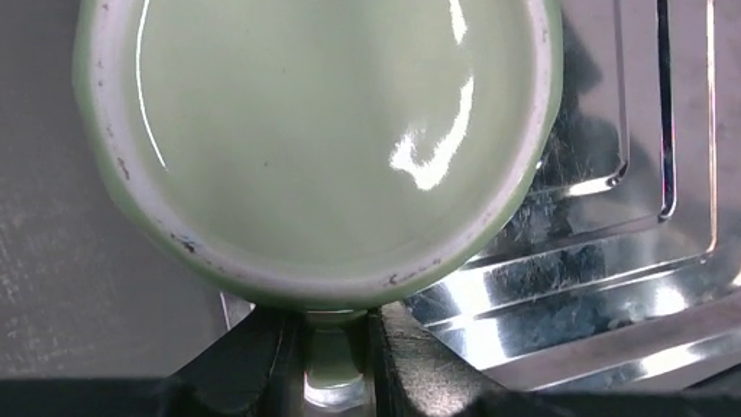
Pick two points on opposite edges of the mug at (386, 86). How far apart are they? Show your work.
Physical size ≈ 7.6 cm
Edges: (74, 86), (560, 86)
Size in the image = 560 - 74 = 486 px
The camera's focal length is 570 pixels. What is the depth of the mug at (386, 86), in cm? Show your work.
Distance from the camera = focal length * physical size / size in the image = 570 * 7.6 / 486 = 8.9 cm
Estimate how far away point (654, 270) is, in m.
0.248
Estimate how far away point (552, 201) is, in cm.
23.1
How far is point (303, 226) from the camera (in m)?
0.092
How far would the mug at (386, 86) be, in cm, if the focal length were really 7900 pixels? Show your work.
Distance from the camera = focal length * physical size / size in the image = 7900 * 7.6 / 486 = 123.5 cm
